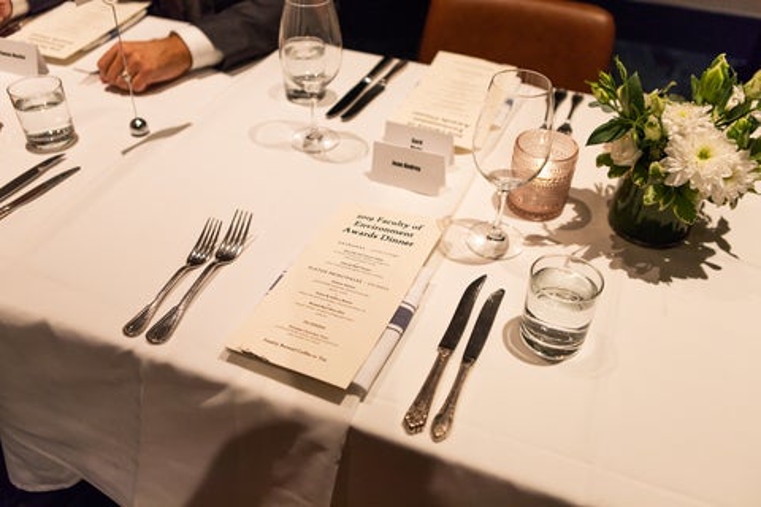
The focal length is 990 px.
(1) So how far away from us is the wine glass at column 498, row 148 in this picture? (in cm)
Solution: 99.1 centimeters, roughly.
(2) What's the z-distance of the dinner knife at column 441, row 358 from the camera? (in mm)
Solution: Roughly 931 millimeters from the viewpoint.
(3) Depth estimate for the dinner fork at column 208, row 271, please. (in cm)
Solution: 101.3 centimeters from the camera.
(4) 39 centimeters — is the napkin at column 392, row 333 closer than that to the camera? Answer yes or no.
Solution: no
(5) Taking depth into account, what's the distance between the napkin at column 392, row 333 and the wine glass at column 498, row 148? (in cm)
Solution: 21.6 centimeters or so.
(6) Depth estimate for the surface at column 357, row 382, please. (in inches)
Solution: I'd estimate 35.5 inches.
